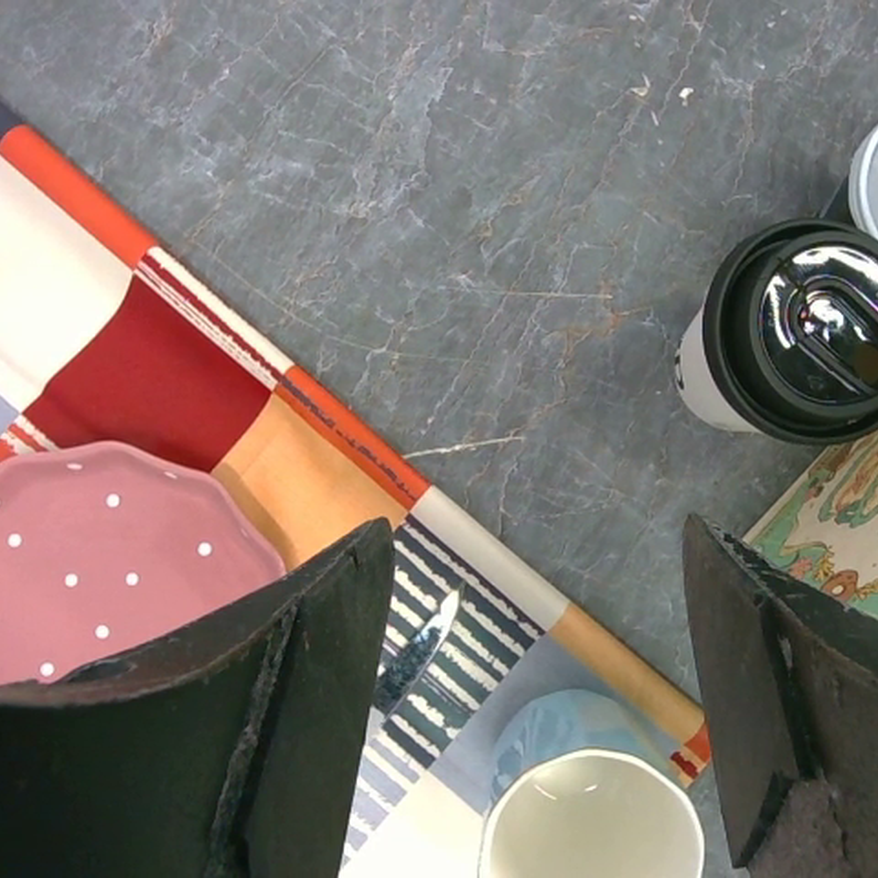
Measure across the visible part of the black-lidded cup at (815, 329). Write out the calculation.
Real size ≈ 8.3 cm
Edge pixels: (761, 432), (866, 235)
Size in the image = √((866 − 761)² + (432 − 235)²) = 223 px
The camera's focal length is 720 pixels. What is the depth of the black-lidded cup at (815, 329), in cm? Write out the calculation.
Depth = focal length × real size ÷ size in the image = 720 × 8.3 ÷ 223 = 26.8 cm
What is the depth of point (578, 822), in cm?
30.5
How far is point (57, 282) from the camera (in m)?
0.366
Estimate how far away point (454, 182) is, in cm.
38.5
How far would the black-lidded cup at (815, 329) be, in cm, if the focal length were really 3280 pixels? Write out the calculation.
Depth = focal length × real size ÷ size in the image = 3280 × 8.3 ÷ 223 = 122.1 cm
